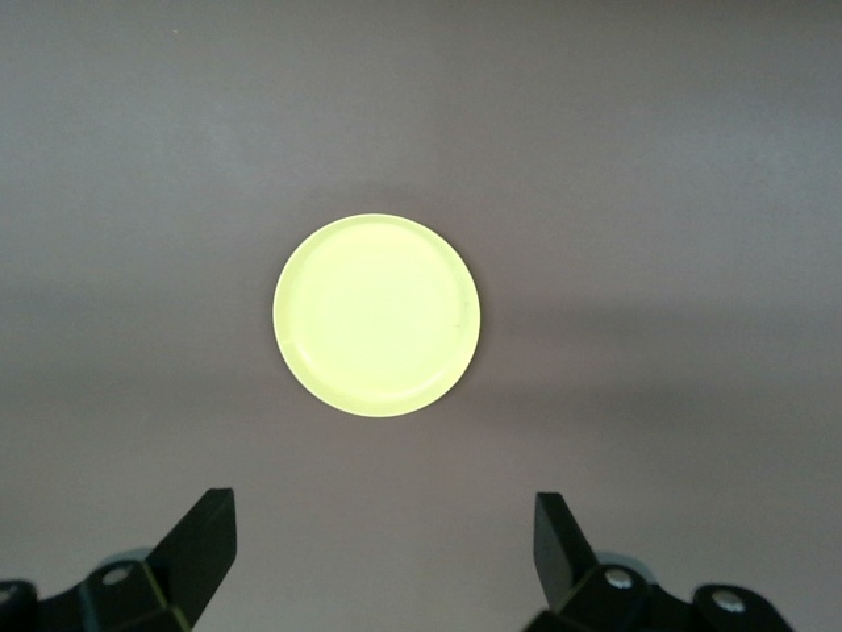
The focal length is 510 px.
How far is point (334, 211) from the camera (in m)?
0.459
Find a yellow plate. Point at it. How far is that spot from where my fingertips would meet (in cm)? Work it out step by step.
Where the fingertips would meet: at (390, 503), depth: about 16.4 cm
Yellow plate: at (375, 310), depth: about 47.0 cm
Forward = object depth - fingertip depth = 47.0 - 16.4 = 30.6 cm
Right of the fingertips: about -3.4 cm
Down from the fingertips: about -6.7 cm
Distance = sqrt(forward^2 + right^2 + down^2) = sqrt(30.6^2 + (-3.4)^2 + (-6.7)^2) = 31.5 cm
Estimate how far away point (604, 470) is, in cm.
49.0
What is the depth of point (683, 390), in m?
0.473
